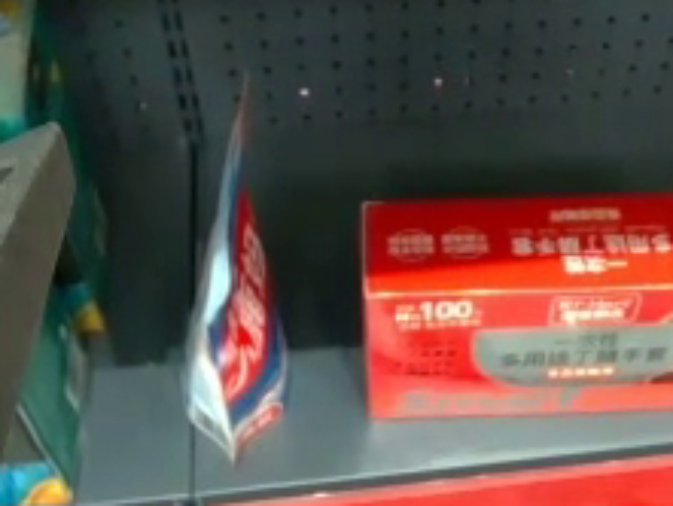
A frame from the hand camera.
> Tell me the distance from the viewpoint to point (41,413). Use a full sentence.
From the lens, point (41,413) is about 21 in away.
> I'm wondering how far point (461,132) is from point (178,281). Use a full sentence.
Point (461,132) lies at a distance from point (178,281) of about 9 in.
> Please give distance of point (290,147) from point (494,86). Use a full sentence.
The distance separating point (290,147) and point (494,86) is roughly 6 in.
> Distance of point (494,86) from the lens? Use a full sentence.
The camera is separated from point (494,86) by 29 in.
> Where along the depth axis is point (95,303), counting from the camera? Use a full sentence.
Along the camera's viewing axis, point (95,303) is 25 in out.
